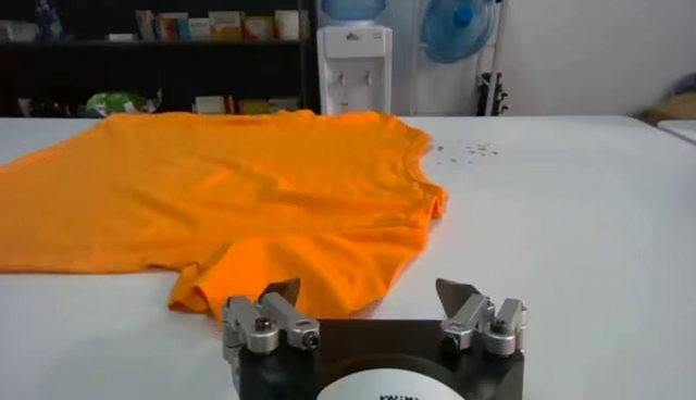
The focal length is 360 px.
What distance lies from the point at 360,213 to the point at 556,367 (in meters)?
0.20

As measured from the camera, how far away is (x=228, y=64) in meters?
1.78

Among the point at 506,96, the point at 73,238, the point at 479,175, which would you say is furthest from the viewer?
the point at 506,96

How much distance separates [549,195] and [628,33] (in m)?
1.82

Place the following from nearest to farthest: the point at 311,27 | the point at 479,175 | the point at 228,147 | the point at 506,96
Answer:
the point at 479,175, the point at 228,147, the point at 311,27, the point at 506,96

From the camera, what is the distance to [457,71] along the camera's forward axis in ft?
5.82

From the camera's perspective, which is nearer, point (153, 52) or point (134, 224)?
point (134, 224)

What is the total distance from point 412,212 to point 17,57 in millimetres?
2400

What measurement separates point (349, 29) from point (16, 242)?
129.5cm

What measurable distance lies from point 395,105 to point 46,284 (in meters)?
1.76

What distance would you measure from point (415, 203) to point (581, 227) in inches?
5.90

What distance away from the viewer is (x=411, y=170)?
16.81 inches

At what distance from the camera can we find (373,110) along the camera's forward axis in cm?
154.4

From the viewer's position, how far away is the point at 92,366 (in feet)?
0.68

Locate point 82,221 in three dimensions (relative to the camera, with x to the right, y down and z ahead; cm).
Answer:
(-26.1, 1.6, 34.6)

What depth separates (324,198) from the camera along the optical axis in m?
0.37

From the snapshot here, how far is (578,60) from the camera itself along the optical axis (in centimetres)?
171.2

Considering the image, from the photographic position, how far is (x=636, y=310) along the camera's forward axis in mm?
238

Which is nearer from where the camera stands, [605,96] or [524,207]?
[524,207]

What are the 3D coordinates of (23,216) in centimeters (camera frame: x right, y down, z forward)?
(-32.6, 1.3, 35.4)

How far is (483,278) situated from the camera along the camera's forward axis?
26.8 cm

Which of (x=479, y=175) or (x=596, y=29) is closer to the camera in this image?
(x=479, y=175)

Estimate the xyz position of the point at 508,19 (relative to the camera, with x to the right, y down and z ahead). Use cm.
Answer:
(71.7, -84.9, 164.0)
